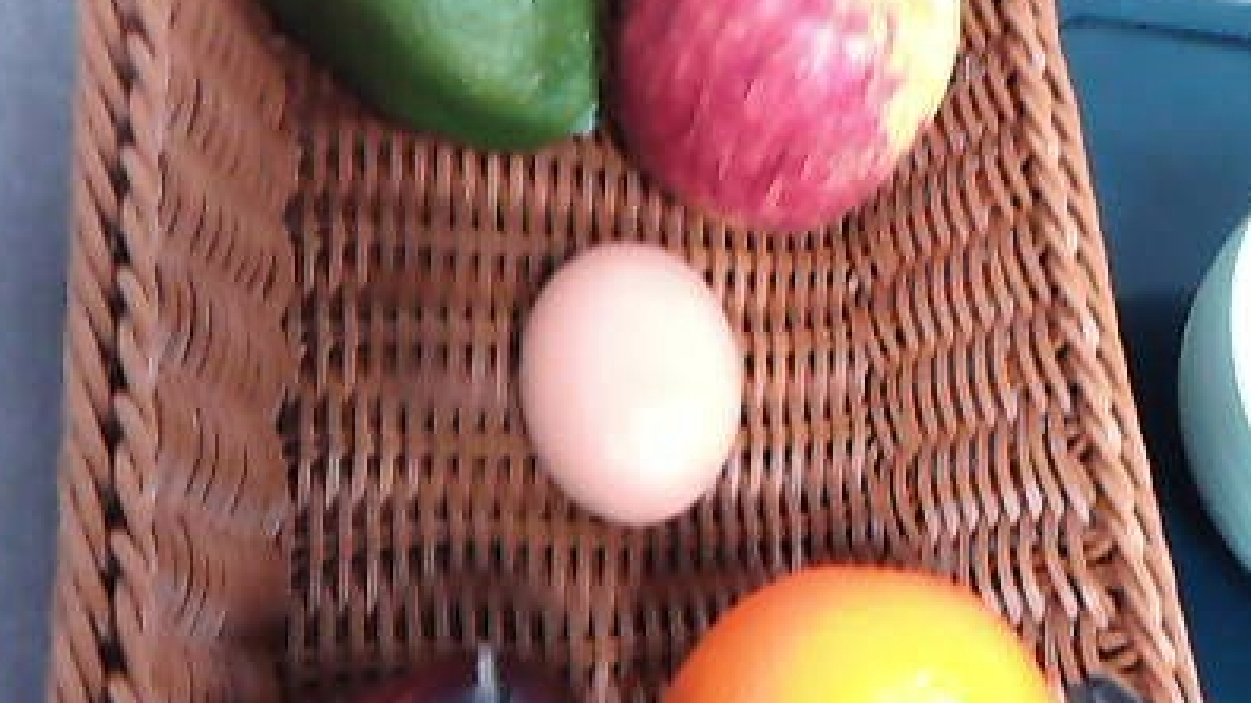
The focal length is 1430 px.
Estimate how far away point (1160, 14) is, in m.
0.428
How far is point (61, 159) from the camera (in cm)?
29.6
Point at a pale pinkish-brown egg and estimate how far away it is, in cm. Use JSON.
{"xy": [628, 349], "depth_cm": 27.7}
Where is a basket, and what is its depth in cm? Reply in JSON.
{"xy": [311, 508], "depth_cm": 28.0}
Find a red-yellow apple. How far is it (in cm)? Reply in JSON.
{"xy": [790, 26], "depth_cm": 27.9}
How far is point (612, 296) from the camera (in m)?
0.281
